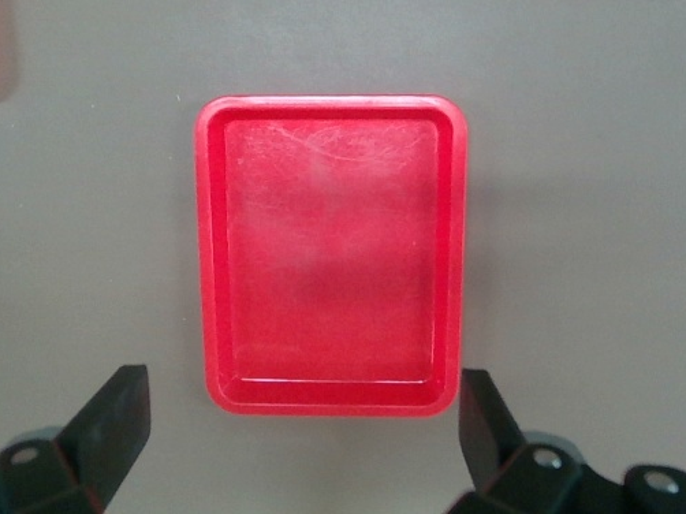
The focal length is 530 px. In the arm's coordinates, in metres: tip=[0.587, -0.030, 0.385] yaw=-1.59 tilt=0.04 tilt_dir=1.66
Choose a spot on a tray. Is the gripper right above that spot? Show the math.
Tray: at (331, 198)
Spot straight below the gripper: (346, 200)
Error right in the picture ≈ -0.017 m
Error up in the picture ≈ 0.002 m
Picture right, in the arm's axes = (cos(yaw), sin(yaw)) = (cos(-1.59), sin(-1.59)) = (-0.019, -1.000)
Picture up, in the arm's axes = (-sin(yaw), cos(yaw)) = (1.000, -0.019)
Move = error right × picture right + error up × picture up = -0.017 × (-0.019, -1.000) + 0.002 × (1.000, -0.019) = (0.002, 0.017) m
Goal = tip + move = (0.587, -0.030) + (0.002, 0.017) = (0.589, -0.013) m
Distance to move = √(0.002² + 0.017²) = 0.017 m
Lined up (within 0.02 m)? 0.017 < 0.02, so yes
